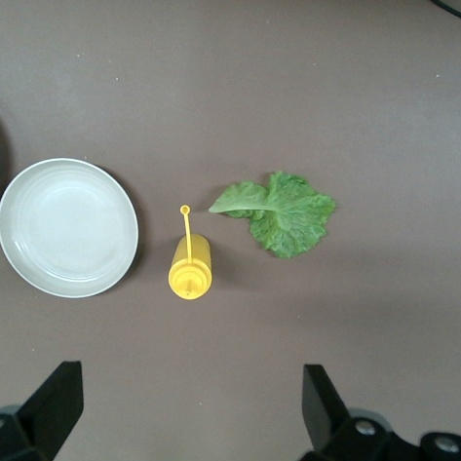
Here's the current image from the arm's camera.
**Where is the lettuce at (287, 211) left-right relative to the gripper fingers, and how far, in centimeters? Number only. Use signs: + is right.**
+10.6

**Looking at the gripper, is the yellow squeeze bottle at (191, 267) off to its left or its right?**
left

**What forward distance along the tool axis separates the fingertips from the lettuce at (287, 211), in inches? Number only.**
14.4

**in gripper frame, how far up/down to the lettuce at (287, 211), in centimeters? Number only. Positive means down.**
-5.0

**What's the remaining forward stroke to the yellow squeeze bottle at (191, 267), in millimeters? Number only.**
244

